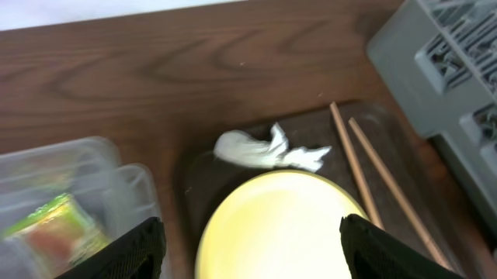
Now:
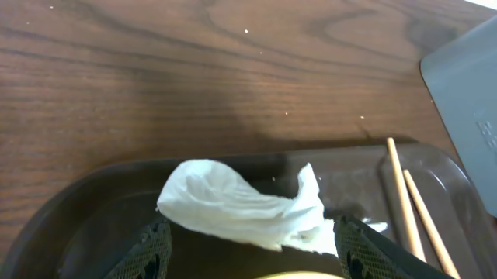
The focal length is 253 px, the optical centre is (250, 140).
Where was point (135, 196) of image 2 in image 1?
[205, 154]
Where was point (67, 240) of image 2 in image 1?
[184, 173]
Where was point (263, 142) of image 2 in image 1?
[260, 121]
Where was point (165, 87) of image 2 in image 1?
[207, 105]
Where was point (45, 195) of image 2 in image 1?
[172, 159]
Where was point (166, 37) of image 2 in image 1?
[202, 80]
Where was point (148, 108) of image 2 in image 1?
[202, 116]
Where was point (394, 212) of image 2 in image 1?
[341, 145]
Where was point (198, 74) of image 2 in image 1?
[221, 94]
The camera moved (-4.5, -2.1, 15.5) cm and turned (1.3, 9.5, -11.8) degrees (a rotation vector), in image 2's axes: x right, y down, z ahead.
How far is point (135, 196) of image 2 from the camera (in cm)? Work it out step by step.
Match in image 1: (205, 154)
Lens distortion: small
Without the rotation = (205, 154) rotated by (-1.3, -9.5, 11.8) degrees = (158, 146)
Disparity in y = 146 - 196 = -50 px
Pixels from centre = 146 - 140 = 6 px
Depth = (focal length × move down - pixels from centre × move ahead) / disparity = (253 × (-2.1) - 6 × 15.5) / (-50) = (-531.3 - 93) / (-50) = -624.3 / (-50) = 12.5 cm
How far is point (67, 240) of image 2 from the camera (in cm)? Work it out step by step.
Match in image 1: (184, 173)
Lens distortion: small
Without the rotation = (184, 173) rotated by (-1.3, -9.5, 11.8) degrees = (130, 161)
Disparity in y = 161 - 240 = -79 px
Pixels from centre = 161 - 140 = 21 px
Depth = (focal length × move down - pixels from centre × move ahead) / disparity = (253 × (-2.1) - 21 × 15.5) / (-79) = (-531.3 - 325.5) / (-79) = -856.8 / (-79) = 10.8 cm
